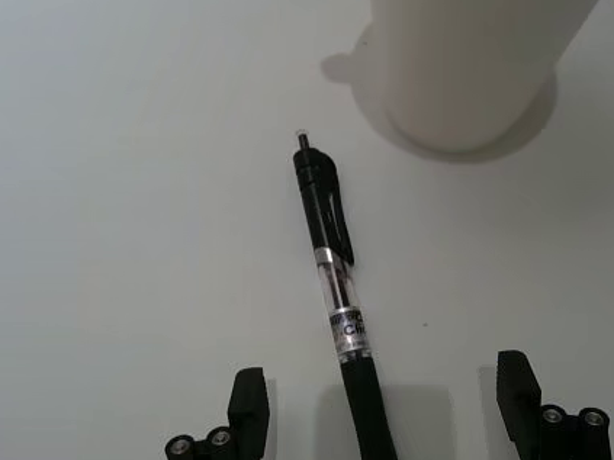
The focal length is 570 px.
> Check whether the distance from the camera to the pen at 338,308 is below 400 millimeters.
yes
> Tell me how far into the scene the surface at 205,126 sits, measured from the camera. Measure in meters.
0.240 meters
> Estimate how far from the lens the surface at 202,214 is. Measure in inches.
8.9 inches
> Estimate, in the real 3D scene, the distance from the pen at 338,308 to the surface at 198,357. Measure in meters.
0.052 meters
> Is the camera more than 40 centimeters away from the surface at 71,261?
no
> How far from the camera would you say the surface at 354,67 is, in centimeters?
24.9 centimeters
